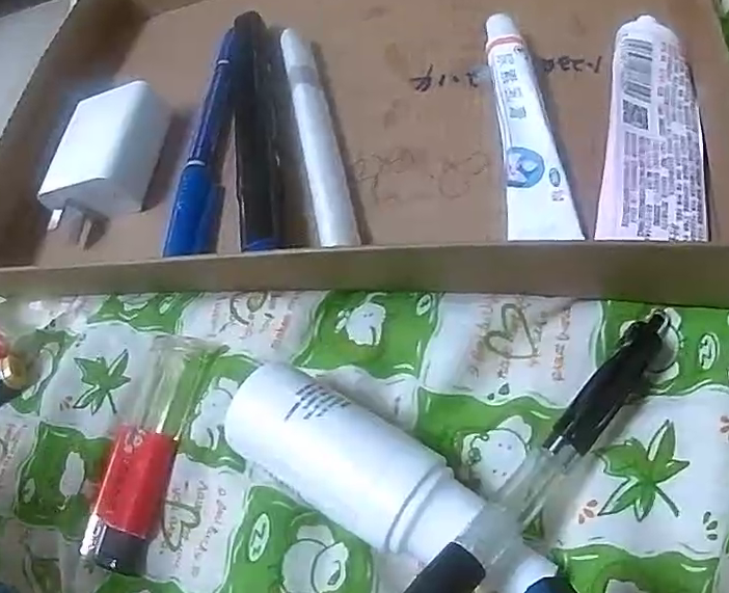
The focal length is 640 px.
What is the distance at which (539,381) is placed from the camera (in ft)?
0.569

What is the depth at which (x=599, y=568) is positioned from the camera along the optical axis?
0.140 meters

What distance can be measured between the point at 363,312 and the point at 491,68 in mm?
101

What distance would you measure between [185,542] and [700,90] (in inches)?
8.63

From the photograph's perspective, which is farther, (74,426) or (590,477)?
(74,426)

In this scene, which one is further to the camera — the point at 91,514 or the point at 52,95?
the point at 52,95

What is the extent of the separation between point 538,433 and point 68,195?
20.5 centimetres

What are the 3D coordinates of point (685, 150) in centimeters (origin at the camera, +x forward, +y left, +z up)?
(18.3, -10.3, 5.0)

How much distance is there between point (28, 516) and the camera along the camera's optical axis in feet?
0.634

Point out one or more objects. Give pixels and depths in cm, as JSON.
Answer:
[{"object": "round white bottle", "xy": [340, 458], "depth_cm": 15.5}, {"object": "cardboard tray", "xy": [359, 282], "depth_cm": 19.5}, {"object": "smooth ballpoint pen", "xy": [476, 538], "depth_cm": 13.3}]

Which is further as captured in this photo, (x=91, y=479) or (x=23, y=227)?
(x=23, y=227)

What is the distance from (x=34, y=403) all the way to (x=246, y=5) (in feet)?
0.748

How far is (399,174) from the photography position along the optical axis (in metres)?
0.220

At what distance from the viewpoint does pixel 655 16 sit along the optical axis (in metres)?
0.223

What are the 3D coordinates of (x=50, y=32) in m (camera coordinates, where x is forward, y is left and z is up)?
(1.712, 0.930, 0.872)

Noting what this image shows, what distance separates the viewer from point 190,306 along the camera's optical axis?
0.221 m

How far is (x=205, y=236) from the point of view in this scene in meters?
0.230

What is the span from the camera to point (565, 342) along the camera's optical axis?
0.177 metres
